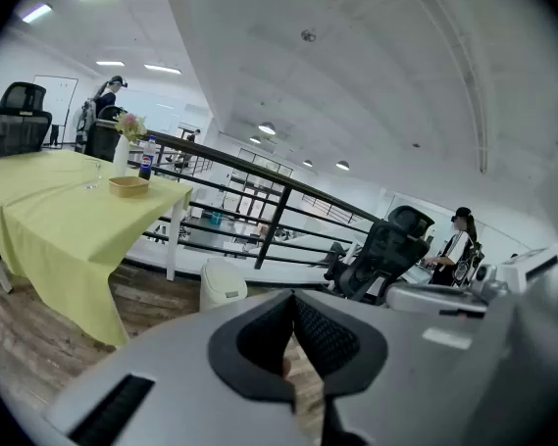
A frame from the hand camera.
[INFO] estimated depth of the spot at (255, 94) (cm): 357.1
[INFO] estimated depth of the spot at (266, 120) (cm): 480.1
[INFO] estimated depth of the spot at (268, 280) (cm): 133.6
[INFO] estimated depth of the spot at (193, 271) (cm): 109.1
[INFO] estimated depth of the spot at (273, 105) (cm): 392.9
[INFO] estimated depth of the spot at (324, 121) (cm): 396.7
